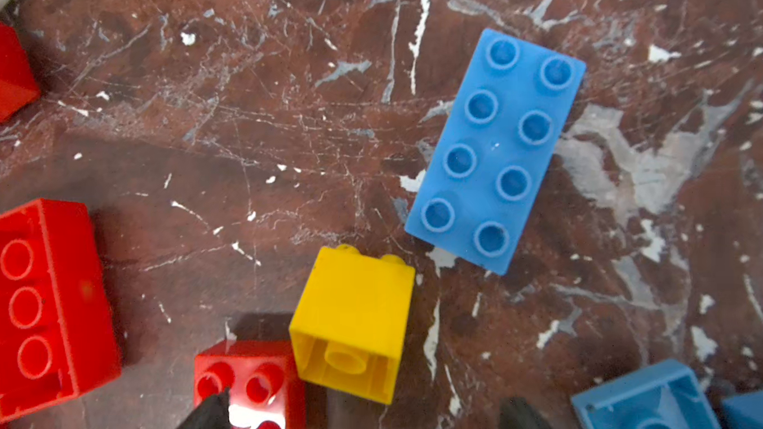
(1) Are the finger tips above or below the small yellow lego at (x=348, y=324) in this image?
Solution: below
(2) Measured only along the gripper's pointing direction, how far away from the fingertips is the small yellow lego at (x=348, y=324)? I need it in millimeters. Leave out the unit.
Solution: 20
